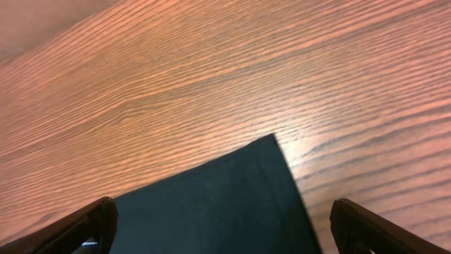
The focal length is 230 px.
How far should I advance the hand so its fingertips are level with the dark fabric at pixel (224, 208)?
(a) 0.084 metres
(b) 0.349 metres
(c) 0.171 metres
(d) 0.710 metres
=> (a)
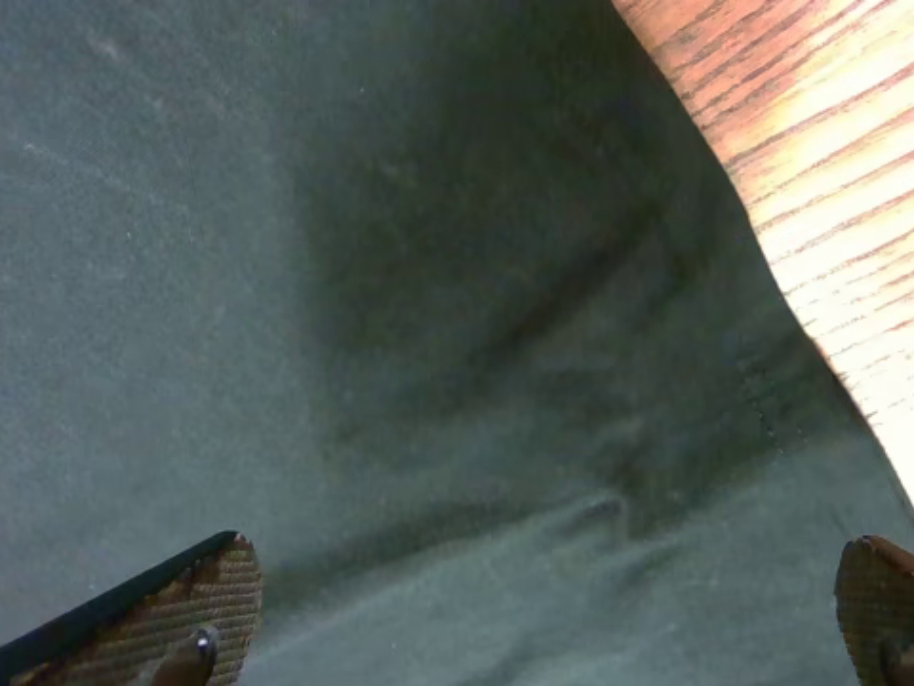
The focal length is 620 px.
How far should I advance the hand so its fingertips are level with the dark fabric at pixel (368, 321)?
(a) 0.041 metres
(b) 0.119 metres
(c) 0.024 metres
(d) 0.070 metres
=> (d)
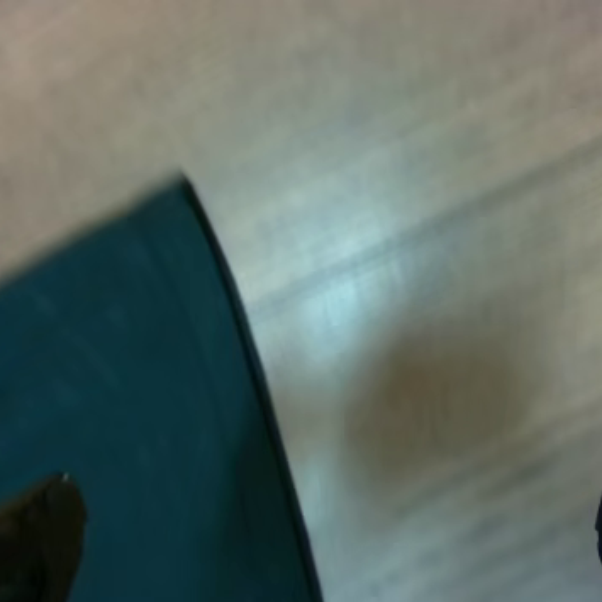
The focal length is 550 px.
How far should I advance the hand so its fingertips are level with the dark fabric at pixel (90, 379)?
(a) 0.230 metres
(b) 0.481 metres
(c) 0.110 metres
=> (c)
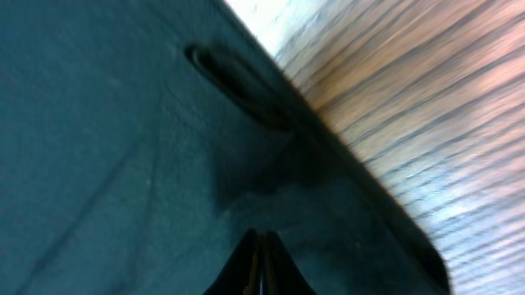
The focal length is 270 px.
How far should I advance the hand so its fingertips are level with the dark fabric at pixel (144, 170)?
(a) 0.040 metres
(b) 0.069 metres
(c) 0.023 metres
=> (a)
